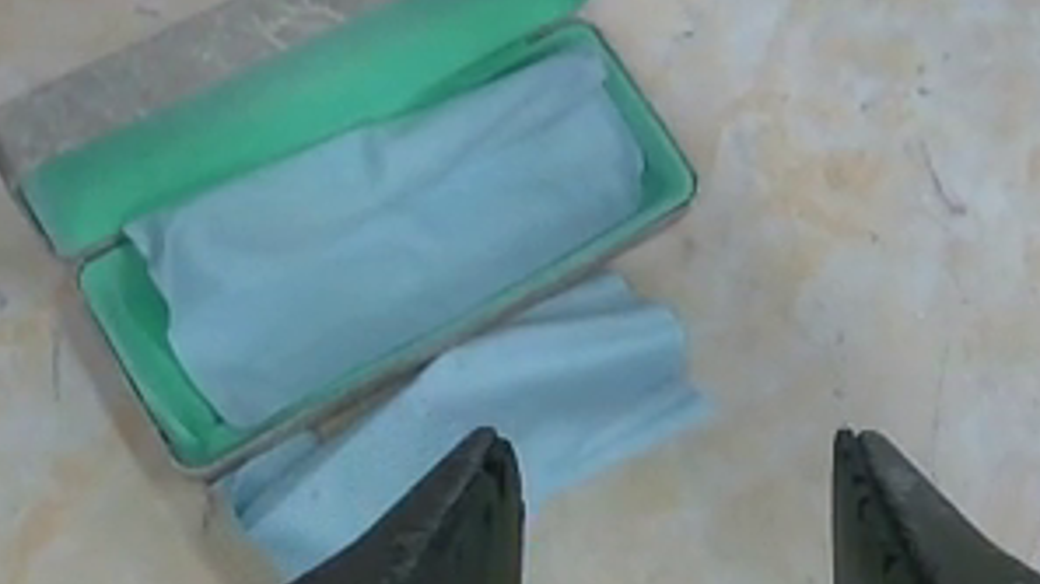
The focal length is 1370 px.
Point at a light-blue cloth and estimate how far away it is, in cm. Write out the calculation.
Pixel: (586, 379)
Edge pixels: (260, 543), (680, 334)
Size in the image = √((680 − 260)² + (543 − 334)²) = 469 px
True size ≈ 12.6 cm
Depth = focal length × true size ÷ size in the image = 1370 × 12.6 ÷ 469 = 36.8 cm
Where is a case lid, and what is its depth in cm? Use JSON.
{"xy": [313, 54], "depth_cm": 31.7}
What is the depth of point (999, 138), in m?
0.43
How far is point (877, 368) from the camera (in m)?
0.40
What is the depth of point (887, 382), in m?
0.40
